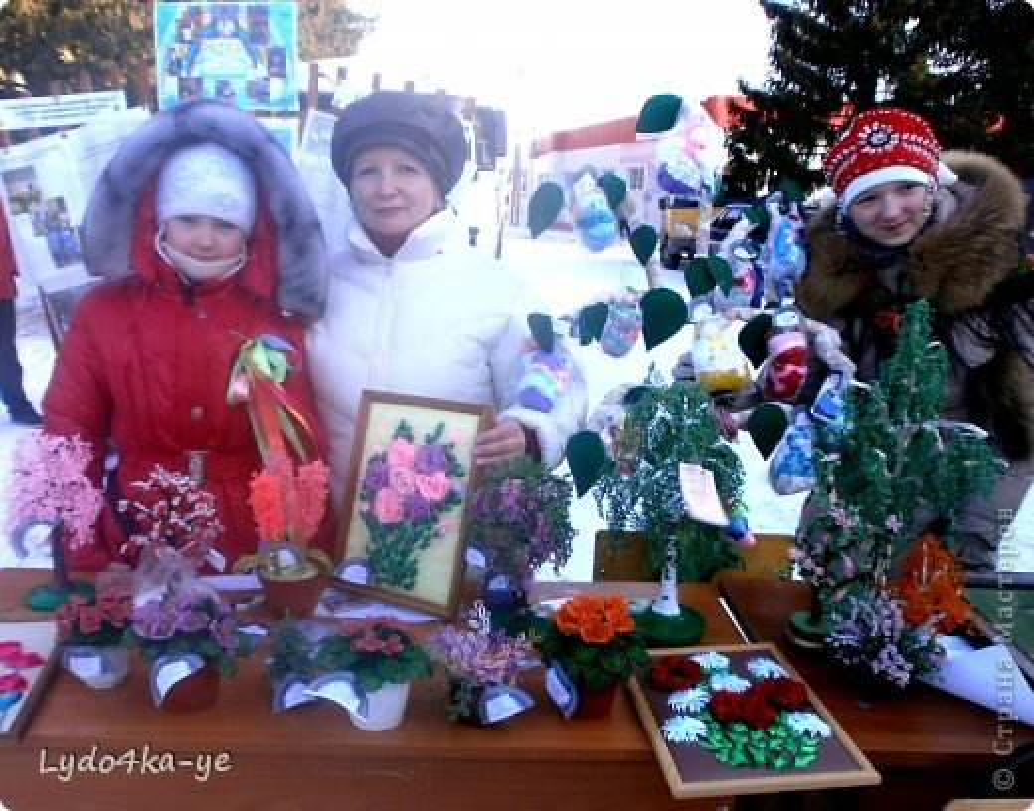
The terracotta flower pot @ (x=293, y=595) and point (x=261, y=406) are 34 cm apart.
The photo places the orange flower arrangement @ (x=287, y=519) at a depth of 181 cm.
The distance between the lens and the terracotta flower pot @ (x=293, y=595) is 181 cm.
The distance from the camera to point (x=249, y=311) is 193 cm.
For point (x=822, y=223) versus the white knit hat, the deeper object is point (x=822, y=223).
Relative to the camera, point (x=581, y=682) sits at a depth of 159 cm.
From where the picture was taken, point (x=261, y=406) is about 189 cm away.
